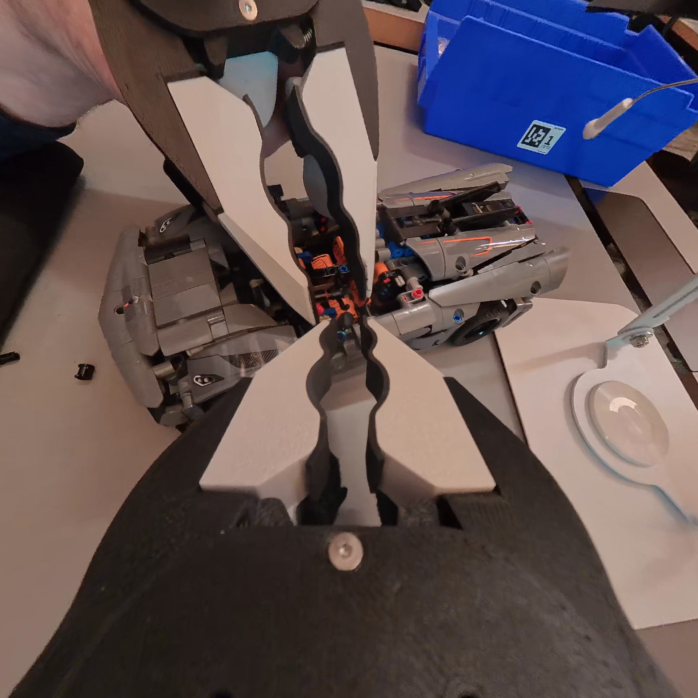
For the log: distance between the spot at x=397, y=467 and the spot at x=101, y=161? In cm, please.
33.5 centimetres
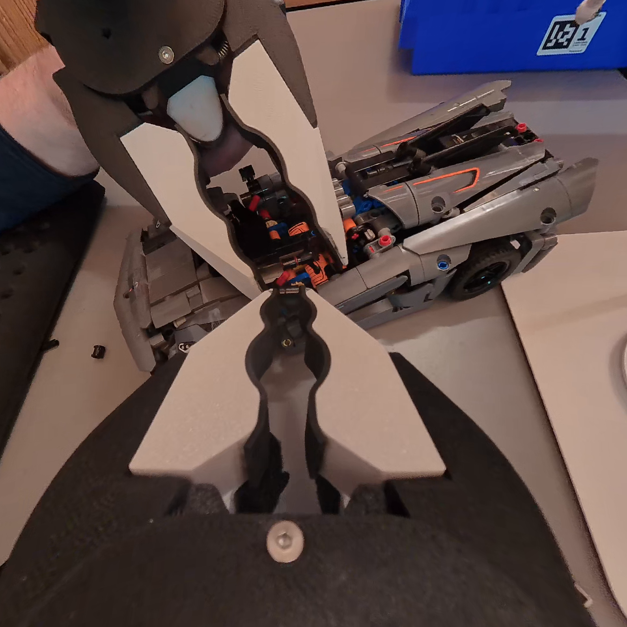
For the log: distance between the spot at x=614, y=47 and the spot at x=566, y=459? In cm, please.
38.9 centimetres
